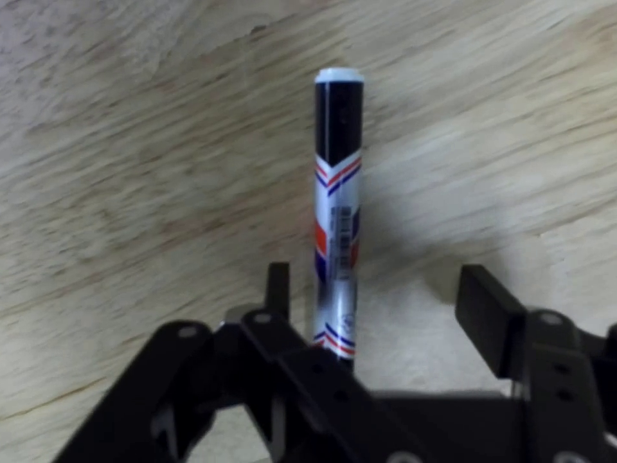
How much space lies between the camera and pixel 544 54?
0.16 meters

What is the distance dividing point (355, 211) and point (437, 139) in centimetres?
4.0

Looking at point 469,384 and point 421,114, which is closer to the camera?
point 421,114

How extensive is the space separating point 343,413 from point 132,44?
139 millimetres

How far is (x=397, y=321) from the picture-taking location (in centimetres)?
18.1

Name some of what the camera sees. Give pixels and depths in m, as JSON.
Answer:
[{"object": "capped marker", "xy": [338, 212], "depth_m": 0.156}]

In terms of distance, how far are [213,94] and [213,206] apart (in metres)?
0.04

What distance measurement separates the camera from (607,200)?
6.74 inches

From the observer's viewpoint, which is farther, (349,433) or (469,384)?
(469,384)

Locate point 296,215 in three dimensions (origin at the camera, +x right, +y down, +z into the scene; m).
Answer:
(-0.004, -0.006, 0.172)

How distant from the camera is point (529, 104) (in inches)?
6.45

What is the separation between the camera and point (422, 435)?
0.09 m

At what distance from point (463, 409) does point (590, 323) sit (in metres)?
0.12

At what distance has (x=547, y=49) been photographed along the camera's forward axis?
0.526 ft

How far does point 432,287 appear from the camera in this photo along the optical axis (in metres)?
0.18

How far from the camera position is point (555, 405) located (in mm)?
85

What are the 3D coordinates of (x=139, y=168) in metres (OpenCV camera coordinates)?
(-0.061, -0.023, 0.168)

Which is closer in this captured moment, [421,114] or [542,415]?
[542,415]
